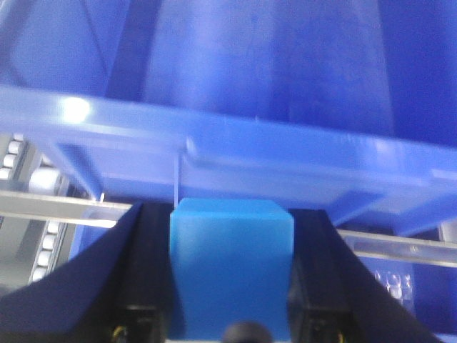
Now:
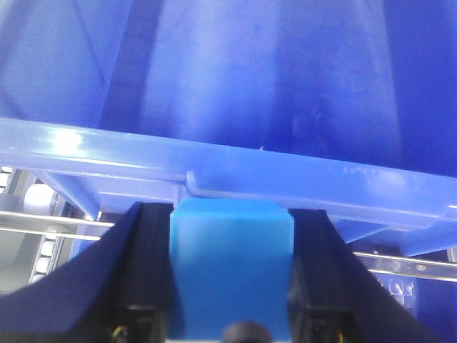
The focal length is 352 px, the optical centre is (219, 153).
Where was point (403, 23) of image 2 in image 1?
[396, 13]
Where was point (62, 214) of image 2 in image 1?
[66, 196]
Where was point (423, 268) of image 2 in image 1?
[417, 250]
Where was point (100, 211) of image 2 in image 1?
[103, 192]
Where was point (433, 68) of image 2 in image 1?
[425, 55]
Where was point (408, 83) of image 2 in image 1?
[401, 70]
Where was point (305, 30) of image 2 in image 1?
[301, 20]
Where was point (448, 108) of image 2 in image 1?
[439, 92]
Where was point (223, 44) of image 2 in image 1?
[221, 34]
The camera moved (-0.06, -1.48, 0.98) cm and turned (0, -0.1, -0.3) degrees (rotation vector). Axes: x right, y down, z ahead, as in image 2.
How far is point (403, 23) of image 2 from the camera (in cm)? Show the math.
Same point in image 1: (396, 13)
Lens distortion: small
With the camera's turn undone = (396, 13) rotated by (0, 0.1, 0.3) degrees = (398, 14)
Parallax in y = 14 - 23 = -9 px, too small to triangulate
Depth by eye: about 40.7 cm
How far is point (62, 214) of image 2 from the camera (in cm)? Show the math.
Same point in image 1: (66, 196)
Lens distortion: small
With the camera's turn undone = (66, 196) rotated by (0, 0.1, 0.3) degrees = (67, 195)
Parallax in y = 195 - 214 = -19 px
Pixels from centre = 195 - 153 = 42 px
Depth = (focal length * move down - pixels from centre * move ahead) / parallax = (352 * (-1.48) - 42 * 0.98) / (-19) = (-520.96 - 41.16) / (-19) = -562.12 / (-19) = 29.6 cm
